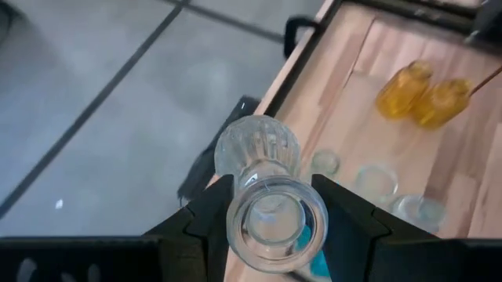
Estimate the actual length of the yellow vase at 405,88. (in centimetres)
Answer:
about 11.4 cm
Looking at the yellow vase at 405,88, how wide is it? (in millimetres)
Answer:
about 53 mm
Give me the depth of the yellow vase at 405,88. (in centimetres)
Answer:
about 41.7 cm
